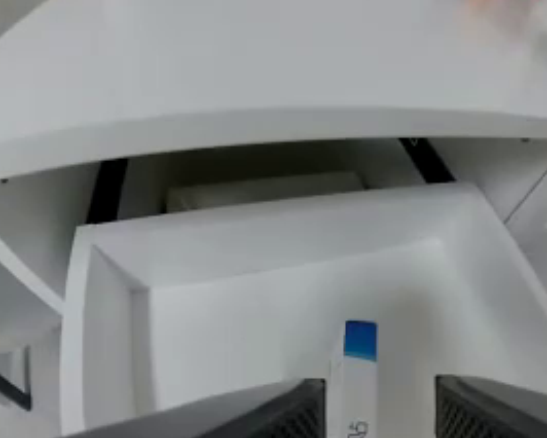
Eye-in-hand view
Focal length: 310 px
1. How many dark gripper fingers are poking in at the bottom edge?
Two
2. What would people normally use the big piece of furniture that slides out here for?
It is normally used for storing small things out of sight.
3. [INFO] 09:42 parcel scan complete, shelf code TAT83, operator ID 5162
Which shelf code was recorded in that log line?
The shelf code recorded was TAT83.
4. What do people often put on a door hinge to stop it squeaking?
Oil or lubricant
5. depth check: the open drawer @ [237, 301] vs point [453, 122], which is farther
The open drawer @ [237, 301]
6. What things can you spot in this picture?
There is an open white drawer with a slim white box with a blue end inside it, below a white top surface.
